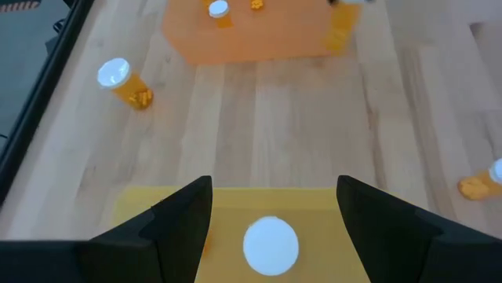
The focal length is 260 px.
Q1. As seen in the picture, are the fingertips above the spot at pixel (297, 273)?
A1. Yes

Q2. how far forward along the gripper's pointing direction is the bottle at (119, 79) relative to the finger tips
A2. 224 mm

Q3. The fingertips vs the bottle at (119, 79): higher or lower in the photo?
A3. Lower

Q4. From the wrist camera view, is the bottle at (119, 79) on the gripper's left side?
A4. Yes

